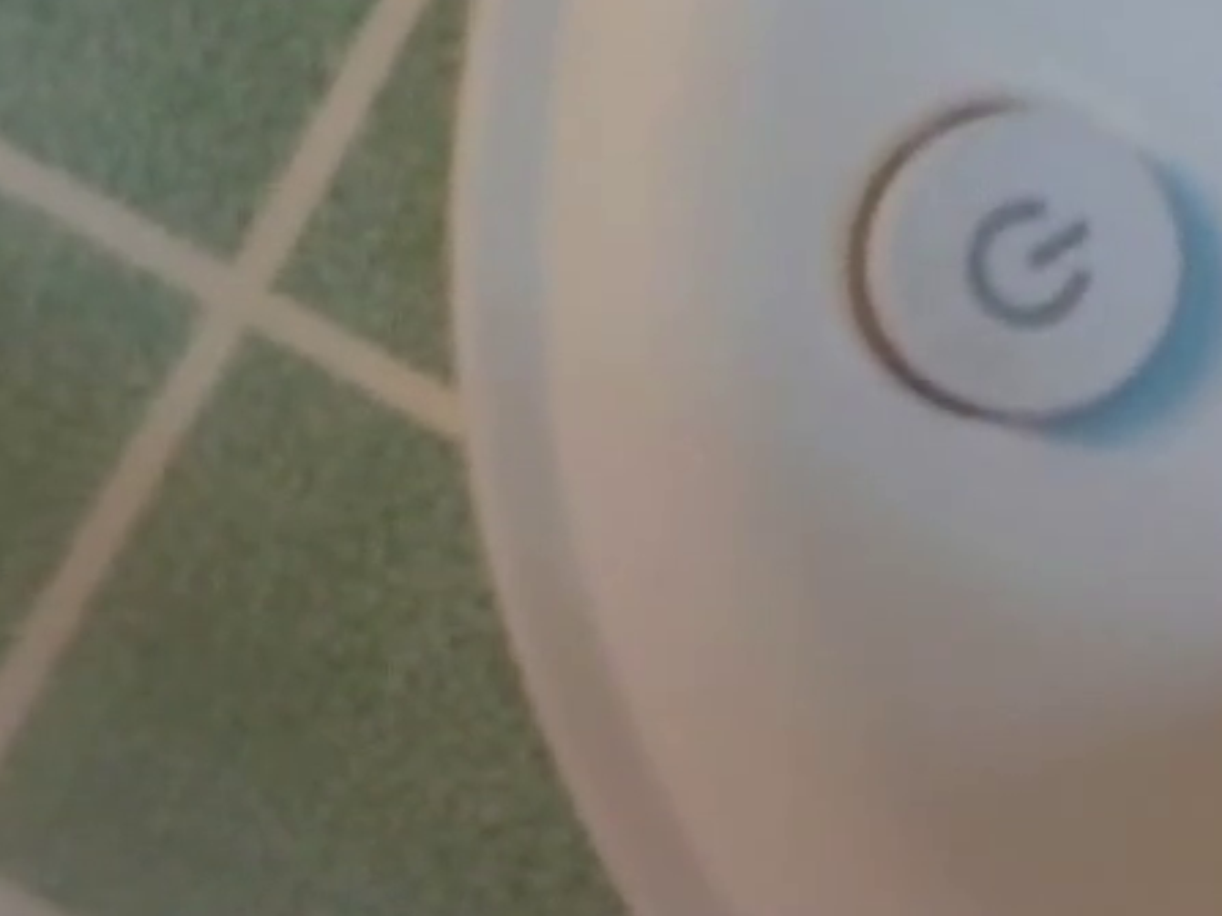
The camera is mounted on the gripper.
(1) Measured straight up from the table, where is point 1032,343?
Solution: About 3.2 cm.
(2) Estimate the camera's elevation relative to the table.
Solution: About 14.7 cm.
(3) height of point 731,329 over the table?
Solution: About 3.0 cm.
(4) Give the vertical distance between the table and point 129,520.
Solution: About 0.0 cm.
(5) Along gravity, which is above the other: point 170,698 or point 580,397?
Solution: Point 580,397.
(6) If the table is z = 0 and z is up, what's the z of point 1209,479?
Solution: About 3.1 cm.
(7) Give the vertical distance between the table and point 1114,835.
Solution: About 3.0 cm.
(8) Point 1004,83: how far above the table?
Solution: About 3.1 cm.
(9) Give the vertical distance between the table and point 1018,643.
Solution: About 3.0 cm.
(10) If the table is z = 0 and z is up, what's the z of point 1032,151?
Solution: About 3.2 cm.
